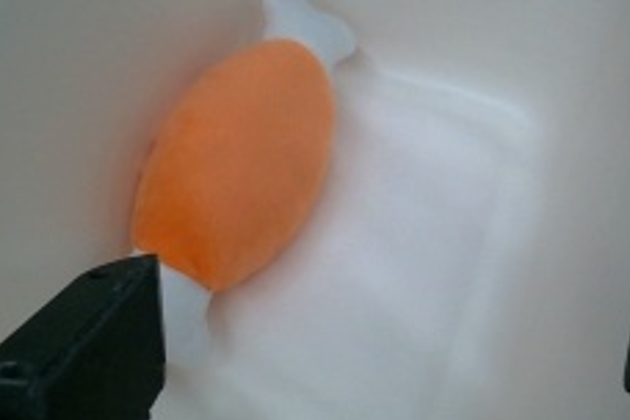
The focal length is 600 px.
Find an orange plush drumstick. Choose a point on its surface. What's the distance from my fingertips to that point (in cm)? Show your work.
Where the fingertips would meet: at (383, 277), depth ≈ 11.2 cm
Orange plush drumstick: at (233, 175), depth ≈ 25.2 cm
Forward = object depth − fingertip depth = 25.2 − 11.2 = 14.0 cm
Right of the fingertips ≈ -5.2 cm
Down from the fingertips ≈ -3.5 cm
Total distance = √(forward² + right² + down²) = √(14.0² + (-5.2)² + (-3.5)²) = 15.3 cm
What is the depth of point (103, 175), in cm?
23.7
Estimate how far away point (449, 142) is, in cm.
31.5
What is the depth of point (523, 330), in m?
0.264
